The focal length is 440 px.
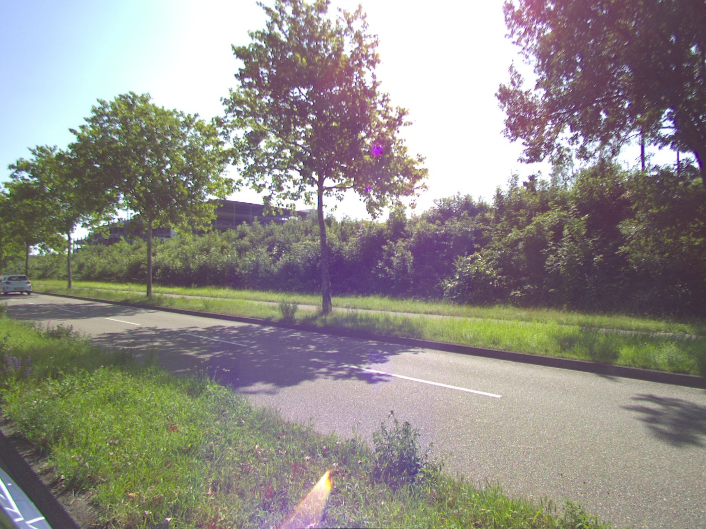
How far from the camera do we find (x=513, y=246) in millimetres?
24489

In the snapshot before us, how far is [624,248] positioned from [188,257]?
36745 millimetres

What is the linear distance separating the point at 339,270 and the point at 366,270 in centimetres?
193

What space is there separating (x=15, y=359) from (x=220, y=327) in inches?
330

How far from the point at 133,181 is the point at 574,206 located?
22697 mm

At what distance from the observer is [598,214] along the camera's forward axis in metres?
22.6

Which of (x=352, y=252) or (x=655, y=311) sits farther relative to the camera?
(x=352, y=252)

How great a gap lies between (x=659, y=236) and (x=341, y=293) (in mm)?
17361

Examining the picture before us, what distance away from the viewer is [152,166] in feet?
78.1

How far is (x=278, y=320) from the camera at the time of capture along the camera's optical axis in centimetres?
1420

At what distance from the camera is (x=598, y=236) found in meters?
20.9

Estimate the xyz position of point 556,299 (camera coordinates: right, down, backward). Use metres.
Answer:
(9.25, 1.56, -20.13)

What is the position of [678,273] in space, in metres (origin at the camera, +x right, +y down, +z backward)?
(13.55, 0.36, -18.43)

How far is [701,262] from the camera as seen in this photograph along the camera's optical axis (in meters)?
18.2

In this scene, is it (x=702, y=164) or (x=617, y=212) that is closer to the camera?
(x=702, y=164)

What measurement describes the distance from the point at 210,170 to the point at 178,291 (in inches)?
621

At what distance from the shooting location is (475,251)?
26.5m

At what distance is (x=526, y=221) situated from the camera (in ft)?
84.0

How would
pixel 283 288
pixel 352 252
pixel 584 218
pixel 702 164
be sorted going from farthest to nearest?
pixel 283 288, pixel 352 252, pixel 584 218, pixel 702 164

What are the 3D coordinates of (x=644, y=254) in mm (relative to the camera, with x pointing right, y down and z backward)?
(11660, -395, -17712)

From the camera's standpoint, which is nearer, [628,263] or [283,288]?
[628,263]

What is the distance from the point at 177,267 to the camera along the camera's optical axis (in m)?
44.5

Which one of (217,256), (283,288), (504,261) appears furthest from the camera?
(217,256)
